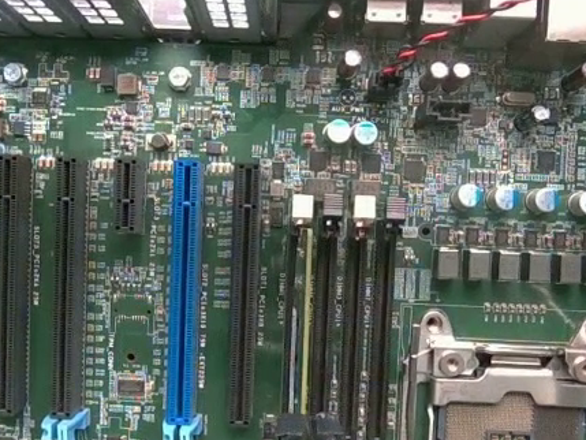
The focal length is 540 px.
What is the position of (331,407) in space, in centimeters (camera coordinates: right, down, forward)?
(1.4, 6.6, 18.8)

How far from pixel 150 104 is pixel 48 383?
107 millimetres

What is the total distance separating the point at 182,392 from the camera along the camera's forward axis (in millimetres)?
182

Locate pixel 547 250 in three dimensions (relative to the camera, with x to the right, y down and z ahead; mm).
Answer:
(90, 11, 192)

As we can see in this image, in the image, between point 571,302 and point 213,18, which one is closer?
point 213,18

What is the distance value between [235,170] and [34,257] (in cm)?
7.9

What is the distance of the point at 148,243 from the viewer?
0.622 ft

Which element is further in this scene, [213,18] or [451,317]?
[451,317]

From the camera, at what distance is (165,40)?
0.19 metres

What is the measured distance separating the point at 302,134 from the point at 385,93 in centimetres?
3.1

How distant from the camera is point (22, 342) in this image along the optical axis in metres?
0.18

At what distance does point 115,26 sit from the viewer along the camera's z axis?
17.9 centimetres

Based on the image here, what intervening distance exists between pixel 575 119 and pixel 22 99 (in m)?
0.20

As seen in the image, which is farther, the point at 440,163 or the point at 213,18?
the point at 440,163

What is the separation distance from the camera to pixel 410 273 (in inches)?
7.54

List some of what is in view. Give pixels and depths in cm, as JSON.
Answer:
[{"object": "thin green ram stick", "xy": [306, 320], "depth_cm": 18.8}, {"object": "open CPU socket", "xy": [517, 422], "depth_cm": 18.9}]

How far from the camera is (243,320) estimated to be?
18.5 centimetres

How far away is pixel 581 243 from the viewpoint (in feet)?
0.63
